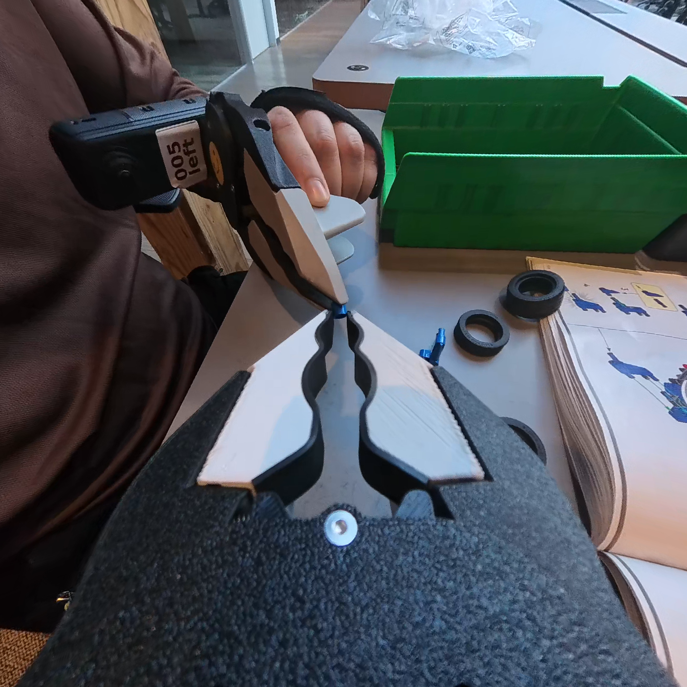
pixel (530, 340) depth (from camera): 10 inches.
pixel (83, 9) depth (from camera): 10 inches.
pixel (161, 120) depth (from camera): 7 inches.
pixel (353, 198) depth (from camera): 9 inches.
